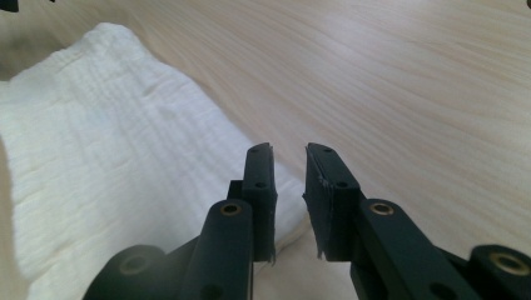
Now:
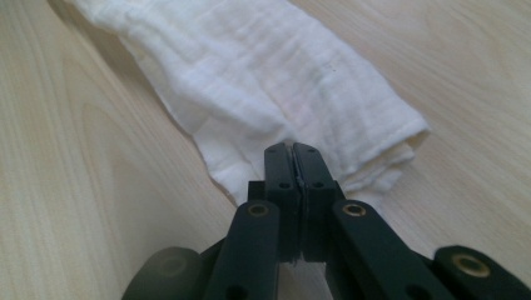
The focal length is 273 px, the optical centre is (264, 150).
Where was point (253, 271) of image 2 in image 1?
on the gripper
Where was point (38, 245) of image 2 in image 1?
out of view
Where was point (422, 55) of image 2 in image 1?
hidden
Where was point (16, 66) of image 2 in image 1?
out of view
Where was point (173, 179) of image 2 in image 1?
out of view
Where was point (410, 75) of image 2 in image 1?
hidden
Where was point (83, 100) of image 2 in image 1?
out of view
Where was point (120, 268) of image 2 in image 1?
out of view
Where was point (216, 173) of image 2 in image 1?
out of view
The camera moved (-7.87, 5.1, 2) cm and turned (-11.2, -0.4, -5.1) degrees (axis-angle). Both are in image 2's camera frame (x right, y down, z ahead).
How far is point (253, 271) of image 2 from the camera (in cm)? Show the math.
Match in image 1: it moves with the camera, so can't triangulate
Depth by eye ≈ 5.2 cm
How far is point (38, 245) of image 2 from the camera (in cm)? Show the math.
Match in image 1: out of view, so can't triangulate
Depth by eye ≈ 11.5 cm
